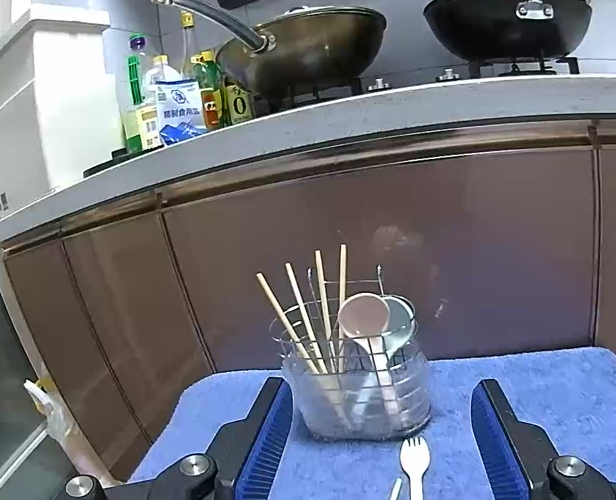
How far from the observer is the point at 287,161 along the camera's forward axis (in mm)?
467

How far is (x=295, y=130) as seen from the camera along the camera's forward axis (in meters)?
0.446

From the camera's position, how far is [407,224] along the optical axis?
17.81 inches

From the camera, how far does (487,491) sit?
0.280 metres

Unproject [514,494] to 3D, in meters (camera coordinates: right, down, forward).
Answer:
(0.041, 0.051, 0.065)

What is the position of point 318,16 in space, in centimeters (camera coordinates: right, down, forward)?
(0.1, -36.4, 56.2)

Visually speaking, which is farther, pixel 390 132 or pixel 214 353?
pixel 214 353

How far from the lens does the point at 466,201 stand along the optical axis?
1.390ft

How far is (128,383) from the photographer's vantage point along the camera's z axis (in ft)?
2.294

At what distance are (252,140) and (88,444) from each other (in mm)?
886

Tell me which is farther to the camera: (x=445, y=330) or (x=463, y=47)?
(x=463, y=47)

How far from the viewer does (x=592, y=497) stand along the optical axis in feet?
0.170

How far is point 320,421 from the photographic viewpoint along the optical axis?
0.400 m

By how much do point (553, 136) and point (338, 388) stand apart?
35.2cm

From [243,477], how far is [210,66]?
930 mm

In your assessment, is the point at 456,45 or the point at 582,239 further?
the point at 456,45

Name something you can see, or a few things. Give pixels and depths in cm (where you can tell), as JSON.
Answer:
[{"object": "blue towel", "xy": [570, 413], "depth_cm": 32.6}, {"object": "clear utensil holder", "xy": [366, 393]}]

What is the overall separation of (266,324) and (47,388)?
0.759 m
